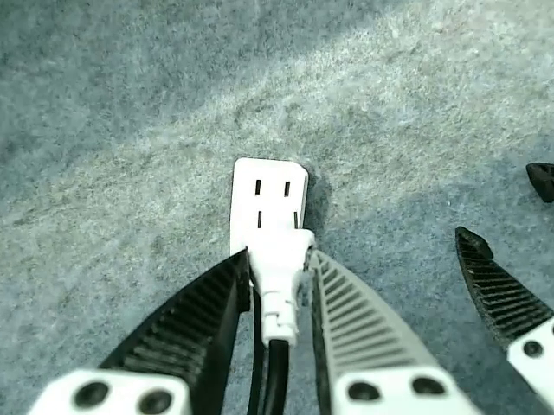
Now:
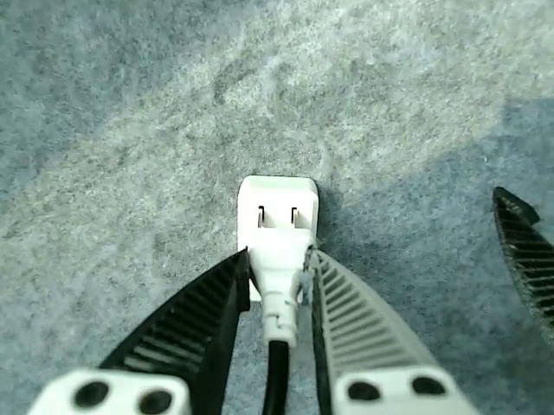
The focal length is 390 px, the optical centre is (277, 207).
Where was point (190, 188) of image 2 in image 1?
[197, 196]
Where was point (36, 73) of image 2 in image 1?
[91, 84]
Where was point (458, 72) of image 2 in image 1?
[430, 129]
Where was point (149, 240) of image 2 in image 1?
[150, 241]
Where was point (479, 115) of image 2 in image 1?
[445, 166]
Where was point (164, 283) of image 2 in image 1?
[157, 285]
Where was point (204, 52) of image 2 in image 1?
[233, 87]
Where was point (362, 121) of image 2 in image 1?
[352, 158]
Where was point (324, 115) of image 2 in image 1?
[322, 148]
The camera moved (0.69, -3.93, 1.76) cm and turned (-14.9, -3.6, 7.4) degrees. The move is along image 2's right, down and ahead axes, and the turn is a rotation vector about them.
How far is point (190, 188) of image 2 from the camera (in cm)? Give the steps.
Match in image 1: (197, 196)
Lens distortion: small
Corrected for the turn = (197, 196) rotated by (14.9, 3.6, -7.4) degrees = (212, 102)
Disparity in y = 102 - 188 = -86 px
Pixels from centre = 102 - 207 = -105 px
Depth = (focal length * move down - pixels from centre * move ahead) / disparity = (390 * (-3.93) - (-105) * 1.76) / (-86) = (-1532.7 - (-184.8)) / (-86) = -1347.9 / (-86) = 15.7 cm
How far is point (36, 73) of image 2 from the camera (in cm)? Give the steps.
Match in image 1: (91, 84)
Lens distortion: small
Corrected for the turn = (91, 84) rotated by (14.9, 3.6, -7.4) degrees = (78, -7)
Disparity in y = -7 - 73 = -80 px
Pixels from centre = -7 - 207 = -214 px
Depth = (focal length * move down - pixels from centre * move ahead) / disparity = (390 * (-3.93) - (-214) * 1.76) / (-80) = (-1532.7 - (-376.64)) / (-80) = -1156.06 / (-80) = 14.5 cm
